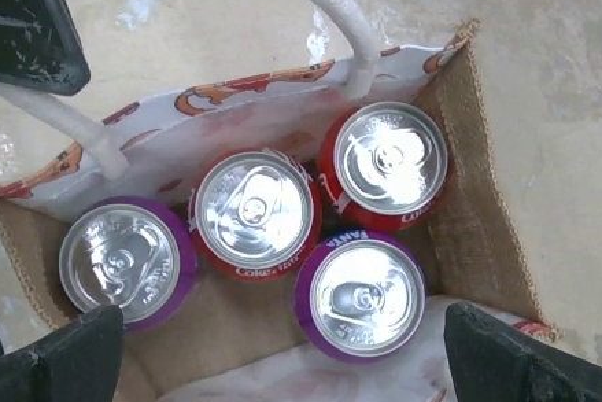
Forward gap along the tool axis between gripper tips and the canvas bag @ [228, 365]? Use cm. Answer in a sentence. Measured along the approach axis, the fingertips are short of the canvas bag @ [228, 365] by 9cm.
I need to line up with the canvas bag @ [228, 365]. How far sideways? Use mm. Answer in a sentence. The left/right displacement of the canvas bag @ [228, 365] relative to the tool tip is 38mm to the left.
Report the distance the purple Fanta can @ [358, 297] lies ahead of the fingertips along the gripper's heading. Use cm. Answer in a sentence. To be level with the purple Fanta can @ [358, 297], the gripper must still advance 6cm.
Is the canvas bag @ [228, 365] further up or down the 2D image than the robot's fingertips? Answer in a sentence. The canvas bag @ [228, 365] is further down in the 2D image.
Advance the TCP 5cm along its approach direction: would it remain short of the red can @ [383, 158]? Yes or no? yes
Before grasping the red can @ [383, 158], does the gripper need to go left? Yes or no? no
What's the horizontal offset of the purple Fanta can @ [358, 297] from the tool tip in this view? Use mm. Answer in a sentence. I need to move sideways to line up with the purple Fanta can @ [358, 297], and the move is 34mm to the right.
